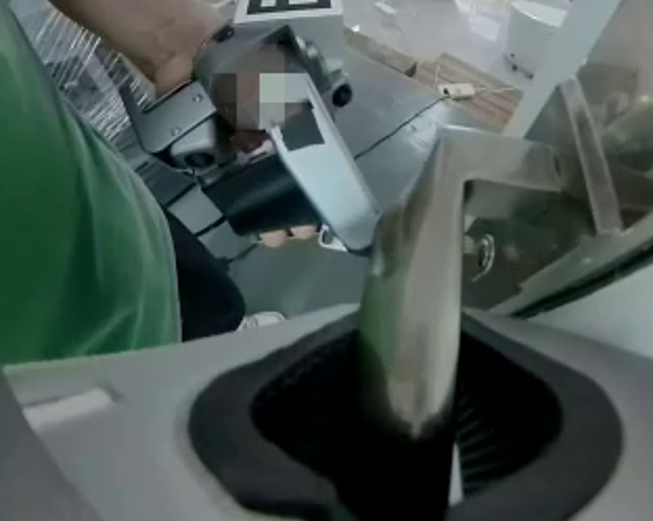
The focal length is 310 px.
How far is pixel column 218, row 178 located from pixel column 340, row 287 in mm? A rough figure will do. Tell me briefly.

Roughly 1134mm.

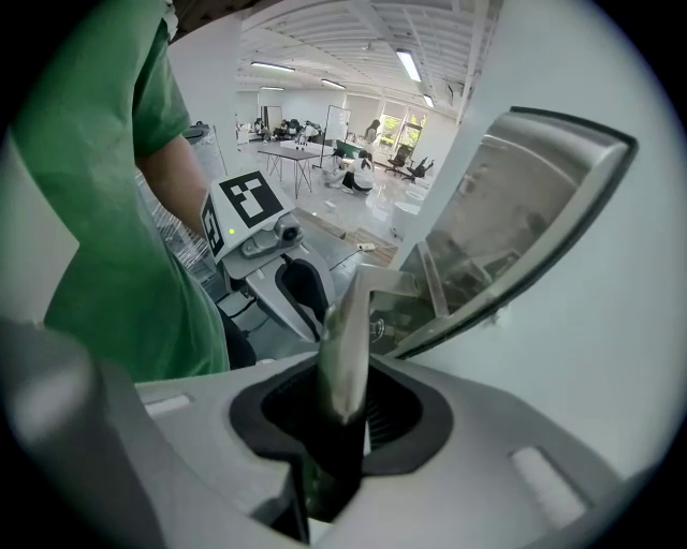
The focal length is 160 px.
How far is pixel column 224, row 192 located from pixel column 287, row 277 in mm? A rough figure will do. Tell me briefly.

Roughly 119mm.

